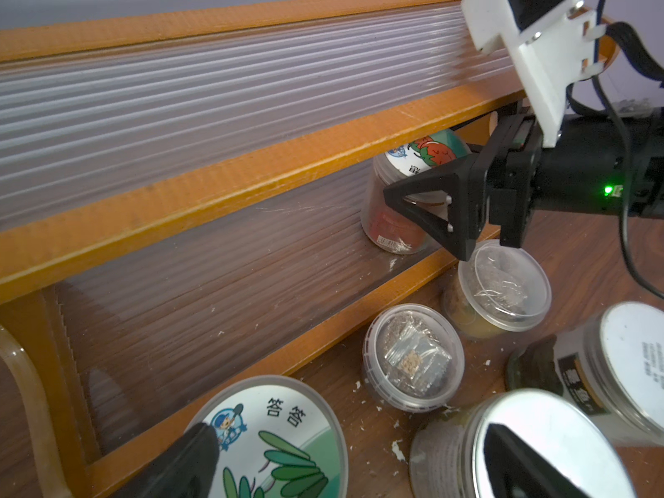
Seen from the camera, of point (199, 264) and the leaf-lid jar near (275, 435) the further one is point (199, 264).
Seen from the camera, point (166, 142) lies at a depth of 4.9 inches.
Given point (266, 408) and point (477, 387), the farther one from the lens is point (477, 387).
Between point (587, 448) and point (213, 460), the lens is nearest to point (213, 460).
